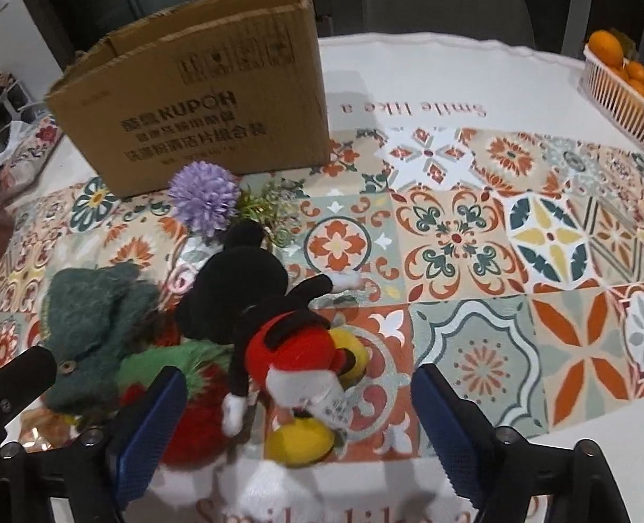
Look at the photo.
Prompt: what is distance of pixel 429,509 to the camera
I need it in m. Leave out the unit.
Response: 0.142

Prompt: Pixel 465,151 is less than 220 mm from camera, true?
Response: no

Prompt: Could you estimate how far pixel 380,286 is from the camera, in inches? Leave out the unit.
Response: 8.7

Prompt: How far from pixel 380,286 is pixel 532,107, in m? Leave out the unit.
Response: 0.338

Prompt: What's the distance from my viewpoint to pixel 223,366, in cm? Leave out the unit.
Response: 17.2

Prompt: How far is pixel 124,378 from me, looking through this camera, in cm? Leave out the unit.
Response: 14.8

